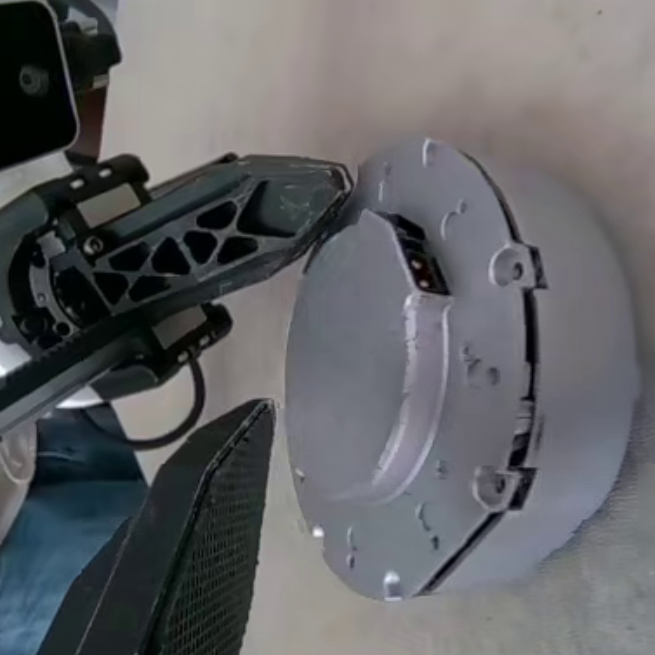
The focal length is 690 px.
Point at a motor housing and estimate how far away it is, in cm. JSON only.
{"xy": [570, 412], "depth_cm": 10.7}
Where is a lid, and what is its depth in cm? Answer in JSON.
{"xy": [433, 360], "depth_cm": 11.6}
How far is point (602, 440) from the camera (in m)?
0.11
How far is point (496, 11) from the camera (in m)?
0.16
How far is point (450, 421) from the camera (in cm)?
11.2
